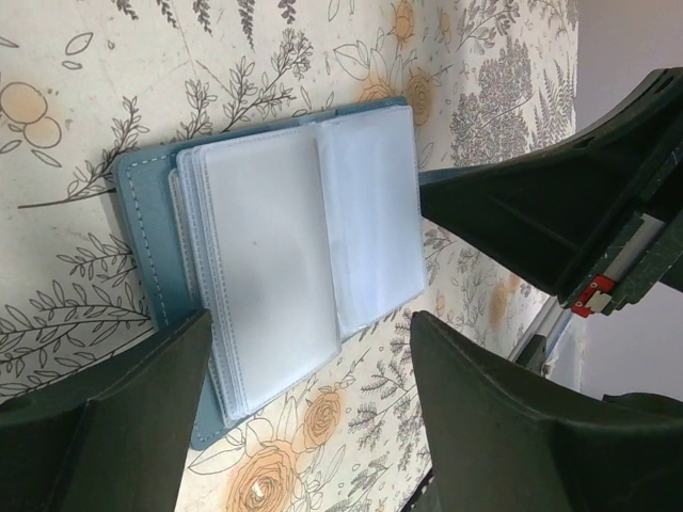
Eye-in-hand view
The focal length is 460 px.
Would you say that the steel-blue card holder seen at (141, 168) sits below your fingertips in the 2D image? No
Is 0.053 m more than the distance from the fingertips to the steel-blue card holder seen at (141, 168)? No
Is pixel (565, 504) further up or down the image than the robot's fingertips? Down
